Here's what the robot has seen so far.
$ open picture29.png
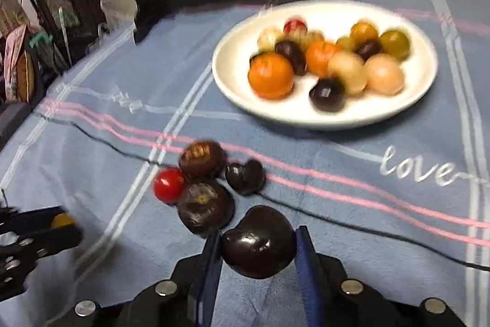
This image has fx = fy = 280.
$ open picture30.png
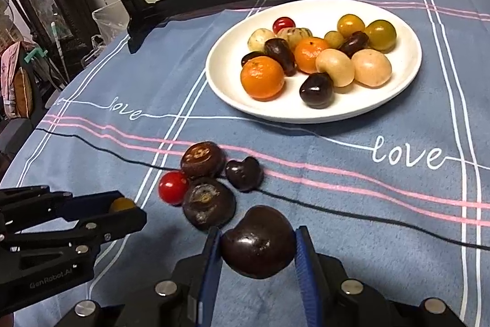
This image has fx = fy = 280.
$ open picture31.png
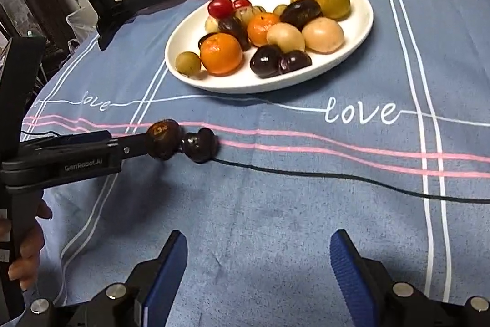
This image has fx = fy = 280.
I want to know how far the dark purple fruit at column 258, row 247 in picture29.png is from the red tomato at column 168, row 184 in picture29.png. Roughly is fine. It comes to 6 in.
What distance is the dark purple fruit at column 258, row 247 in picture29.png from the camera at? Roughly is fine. Approximately 4 in.
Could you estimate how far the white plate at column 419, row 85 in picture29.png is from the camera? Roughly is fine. The depth is 9 in.
